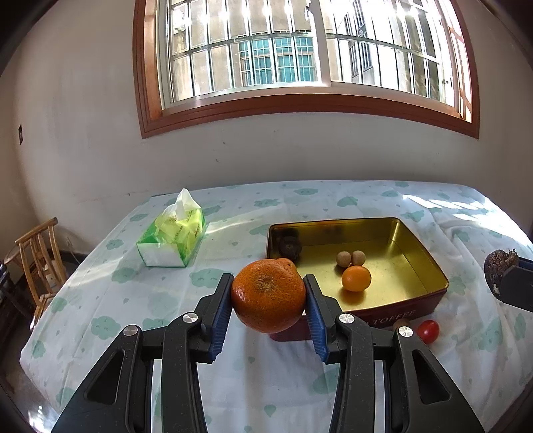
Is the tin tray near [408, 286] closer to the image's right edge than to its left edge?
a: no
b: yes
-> b
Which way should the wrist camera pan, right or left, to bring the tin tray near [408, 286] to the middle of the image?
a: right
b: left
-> a
